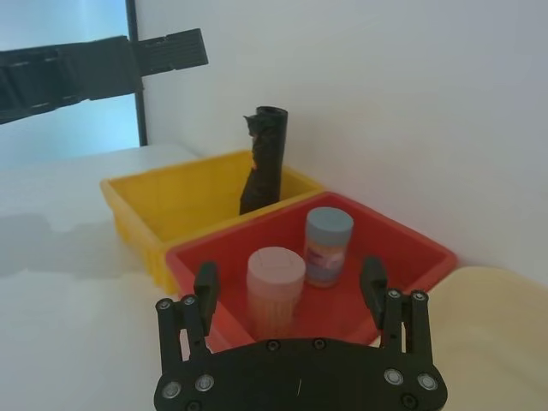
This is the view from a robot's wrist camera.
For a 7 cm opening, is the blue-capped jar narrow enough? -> Yes
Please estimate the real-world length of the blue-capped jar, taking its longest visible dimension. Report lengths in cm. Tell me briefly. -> around 8.9 cm
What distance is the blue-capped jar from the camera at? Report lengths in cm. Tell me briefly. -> I'd estimate 34.4 cm.
